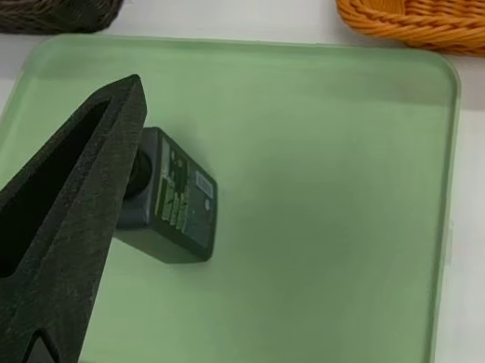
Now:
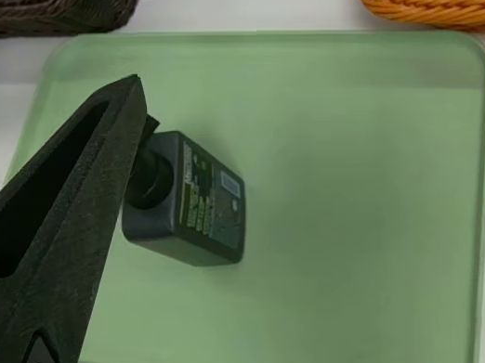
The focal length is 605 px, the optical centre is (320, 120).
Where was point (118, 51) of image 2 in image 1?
[100, 52]
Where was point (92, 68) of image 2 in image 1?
[73, 67]
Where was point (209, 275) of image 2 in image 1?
[179, 272]
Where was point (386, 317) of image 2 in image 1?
[348, 319]
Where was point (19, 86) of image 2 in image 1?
out of view
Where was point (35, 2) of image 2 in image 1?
out of view
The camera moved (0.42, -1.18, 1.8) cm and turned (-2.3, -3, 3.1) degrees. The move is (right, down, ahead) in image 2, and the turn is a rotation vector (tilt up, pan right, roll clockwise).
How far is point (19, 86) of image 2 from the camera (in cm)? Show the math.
In image 1: out of view, so can't triangulate
Estimated depth: about 55.0 cm
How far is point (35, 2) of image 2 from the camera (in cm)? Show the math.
In image 1: out of view, so can't triangulate
Estimated depth: about 44.8 cm
